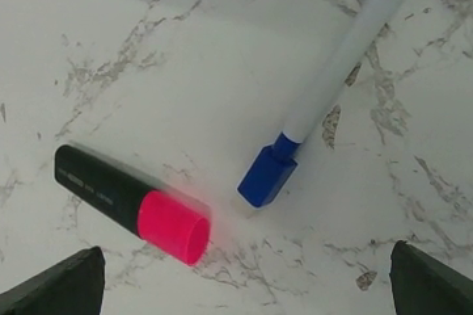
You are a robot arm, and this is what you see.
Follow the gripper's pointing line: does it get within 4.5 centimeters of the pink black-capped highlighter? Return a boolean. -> false
